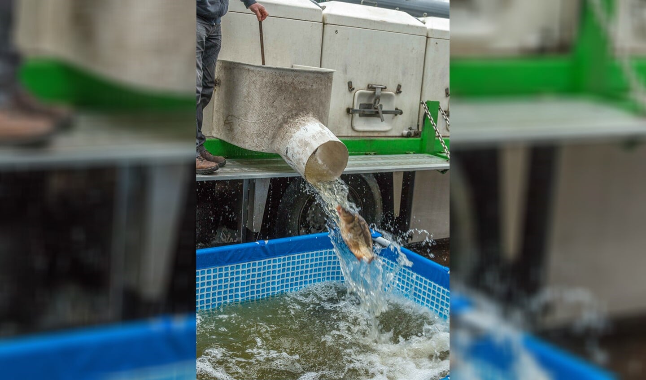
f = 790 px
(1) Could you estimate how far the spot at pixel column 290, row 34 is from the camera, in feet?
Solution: ~16.4 ft
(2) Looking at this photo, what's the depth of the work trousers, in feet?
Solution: ~14.8 ft
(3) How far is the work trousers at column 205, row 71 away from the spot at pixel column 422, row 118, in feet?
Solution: ~6.2 ft
